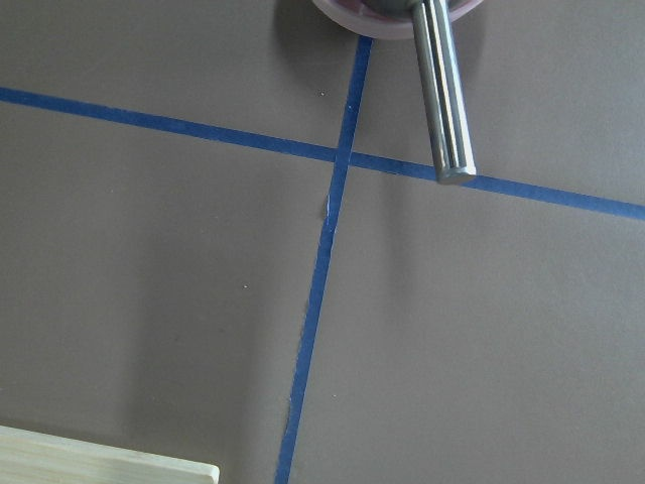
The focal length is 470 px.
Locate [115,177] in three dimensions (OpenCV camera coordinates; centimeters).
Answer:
(-14.9, -4.5, 33.3)

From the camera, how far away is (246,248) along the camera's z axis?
1.091 ft

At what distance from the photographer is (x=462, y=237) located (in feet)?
1.087

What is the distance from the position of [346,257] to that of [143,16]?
0.225 metres

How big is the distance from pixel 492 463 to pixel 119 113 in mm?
365

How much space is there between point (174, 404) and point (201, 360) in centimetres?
3.7

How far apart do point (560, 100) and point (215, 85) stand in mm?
246

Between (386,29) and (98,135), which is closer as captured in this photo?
(386,29)

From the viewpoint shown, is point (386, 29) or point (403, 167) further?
point (403, 167)

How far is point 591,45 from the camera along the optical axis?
330 mm

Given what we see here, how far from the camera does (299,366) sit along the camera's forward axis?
0.333 meters

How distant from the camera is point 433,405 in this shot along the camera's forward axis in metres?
0.332

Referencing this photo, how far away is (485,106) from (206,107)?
0.198 meters

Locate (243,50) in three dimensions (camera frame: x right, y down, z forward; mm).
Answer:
(-57, -135, 332)

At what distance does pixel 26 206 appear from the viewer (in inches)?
13.14

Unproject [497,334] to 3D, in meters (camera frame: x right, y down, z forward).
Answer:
(0.123, 0.067, 0.332)

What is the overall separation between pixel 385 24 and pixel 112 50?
197 millimetres

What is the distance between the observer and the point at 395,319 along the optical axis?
0.332m

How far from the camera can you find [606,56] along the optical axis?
330 mm

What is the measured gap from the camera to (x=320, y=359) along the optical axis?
1.091ft
